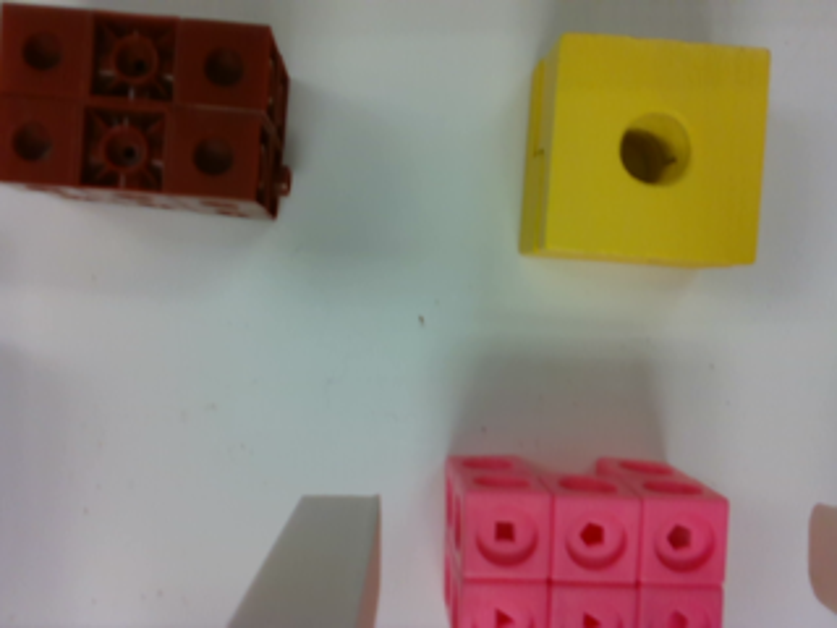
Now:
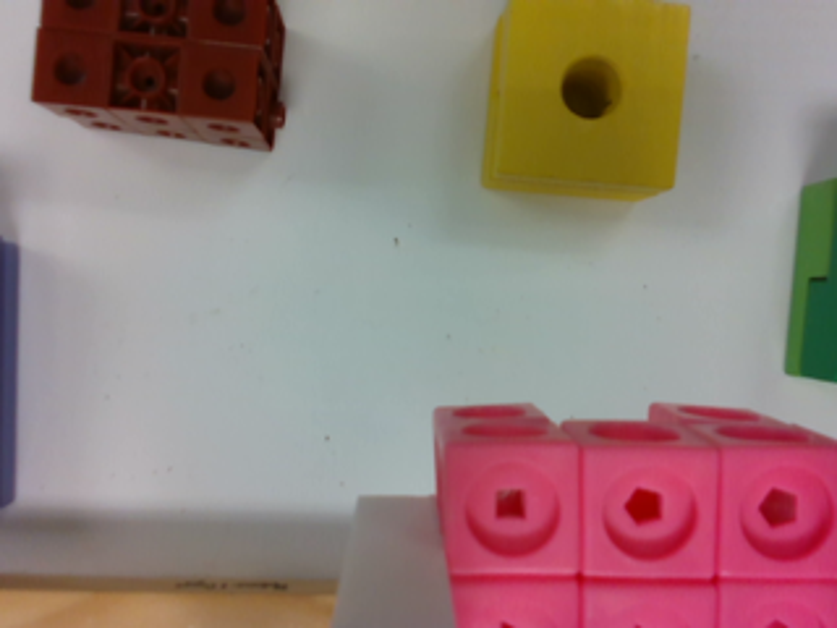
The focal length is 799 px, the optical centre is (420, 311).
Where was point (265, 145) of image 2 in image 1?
[268, 215]
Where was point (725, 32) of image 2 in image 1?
[798, 73]
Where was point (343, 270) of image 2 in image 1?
[360, 356]
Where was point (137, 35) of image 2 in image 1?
[113, 99]
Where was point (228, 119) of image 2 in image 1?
[225, 197]
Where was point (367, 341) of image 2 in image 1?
[389, 437]
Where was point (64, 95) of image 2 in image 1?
[26, 172]
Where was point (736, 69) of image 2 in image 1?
[811, 115]
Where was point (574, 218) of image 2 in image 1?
[626, 290]
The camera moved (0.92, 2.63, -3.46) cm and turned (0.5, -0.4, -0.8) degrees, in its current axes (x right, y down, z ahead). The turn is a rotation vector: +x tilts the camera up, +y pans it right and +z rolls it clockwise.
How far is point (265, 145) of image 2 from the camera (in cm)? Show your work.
In image 1: (268, 215)
Lens distortion: small
Without the rotation = (268, 215) rotated by (-0.5, 0.4, 0.8) degrees = (275, 220)
Shift in y = 220 - 145 = 75 px
Pixels from centre = 220 - 311 = -91 px
Depth = (focal length · move down - pixels from centre · move ahead) / shift = (799 · 2.63 - (-91) · (-3.46)) / 75 = (2101.37 - 314.86) / 75 = 1786.51 / 75 = 23.8 cm
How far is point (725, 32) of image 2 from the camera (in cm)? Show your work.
In image 1: (798, 73)
Lens distortion: small
Without the rotation = (798, 73) rotated by (-0.5, 0.4, 0.8) degrees = (807, 85)
Shift in x = 807 - 725 = 82 px
Pixels from centre = 807 - 420 = 387 px
Depth = (focal length · move right - pixels from centre · move ahead) / shift = (799 · 0.92 - 387 · (-3.46)) / 82 = (735.08 - (-1339.02)) / 82 = 2074.1 / 82 = 25.3 cm
